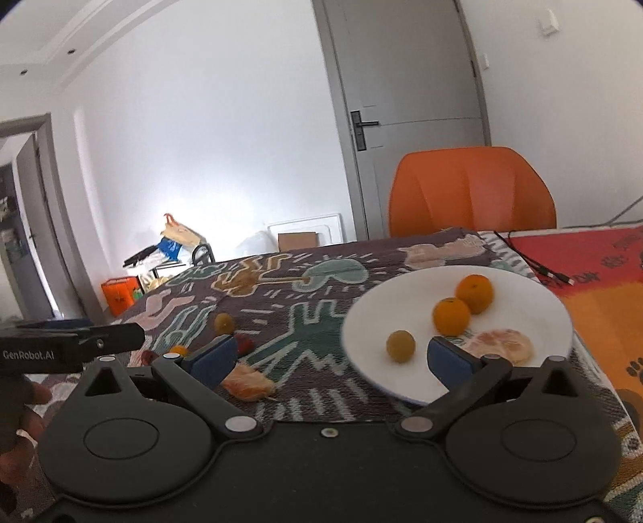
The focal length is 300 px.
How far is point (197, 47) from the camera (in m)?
1.459
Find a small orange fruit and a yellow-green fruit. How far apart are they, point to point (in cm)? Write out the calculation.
Small orange fruit: pixel (452, 315), depth: about 25.5 cm
Yellow-green fruit: pixel (400, 344), depth: about 24.5 cm
Gap across the image: about 5.5 cm
Depth gap = 25.5 - 24.5 = 1.0 cm
Total distance = sqrt(gap across the image^2 + depth gap^2) = sqrt(5.5^2 + 1.0^2) = 5.6 cm
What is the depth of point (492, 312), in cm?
27.1
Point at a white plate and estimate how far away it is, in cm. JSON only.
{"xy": [400, 304], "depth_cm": 30.6}
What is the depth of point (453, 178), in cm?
75.3
